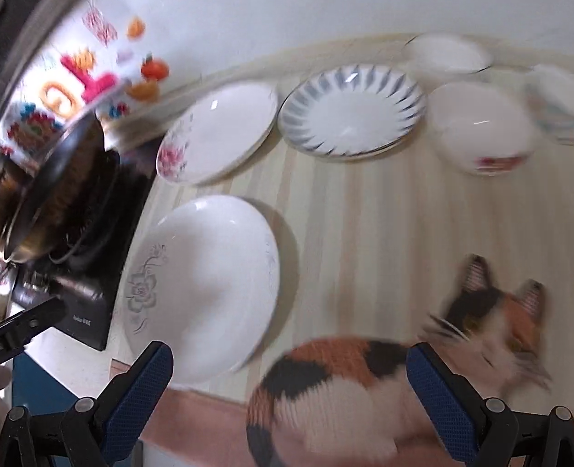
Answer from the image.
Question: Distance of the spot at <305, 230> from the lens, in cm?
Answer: 29 centimetres

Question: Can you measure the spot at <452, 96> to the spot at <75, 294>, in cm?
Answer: 65 centimetres

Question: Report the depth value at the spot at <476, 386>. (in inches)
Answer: 7 inches

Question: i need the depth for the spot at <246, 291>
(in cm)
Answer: 27 centimetres

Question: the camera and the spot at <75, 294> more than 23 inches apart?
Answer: no

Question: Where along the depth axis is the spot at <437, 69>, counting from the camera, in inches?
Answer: 13 inches

